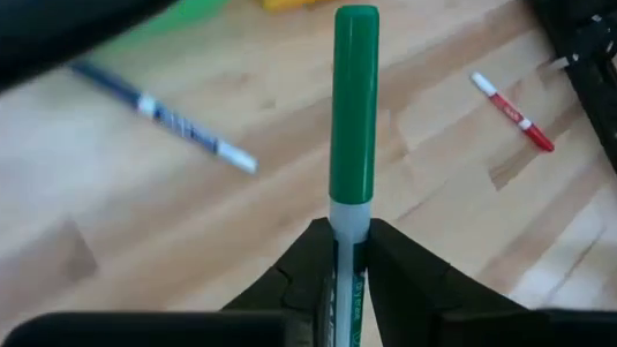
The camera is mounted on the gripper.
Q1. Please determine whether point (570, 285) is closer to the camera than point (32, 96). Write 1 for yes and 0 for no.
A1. 0

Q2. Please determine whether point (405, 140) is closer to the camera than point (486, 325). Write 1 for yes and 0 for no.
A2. 0

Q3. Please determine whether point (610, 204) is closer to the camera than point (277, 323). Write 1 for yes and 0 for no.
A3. 0

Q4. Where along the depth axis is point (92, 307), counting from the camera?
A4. 9.1 inches

